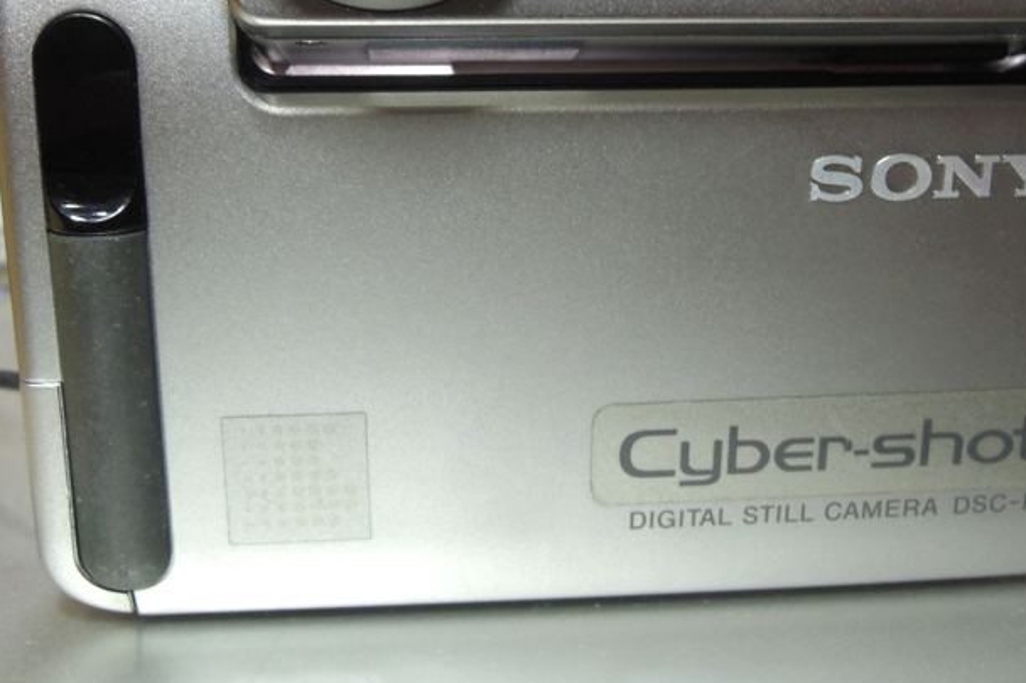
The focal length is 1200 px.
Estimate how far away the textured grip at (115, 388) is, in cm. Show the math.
Edges: (97, 235), (129, 591)
True size ≈ 3.1 cm
Size in the image = √((129 − 97)² + (591 − 235)²) = 357 px
Distance from the camera = focal length × true size / size in the image = 1200 × 3.1 / 357 = 10.4 cm
